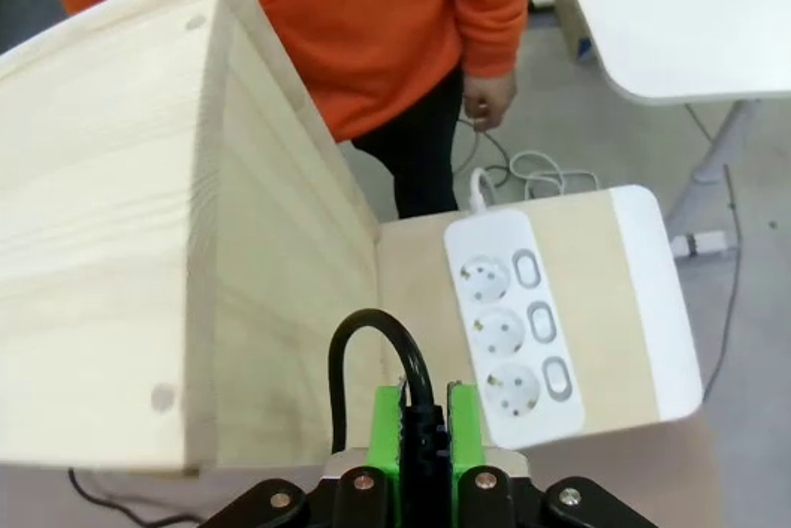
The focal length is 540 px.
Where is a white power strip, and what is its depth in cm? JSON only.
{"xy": [525, 376], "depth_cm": 36.7}
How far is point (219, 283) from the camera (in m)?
0.168
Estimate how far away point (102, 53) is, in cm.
19.1
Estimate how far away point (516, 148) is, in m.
1.546
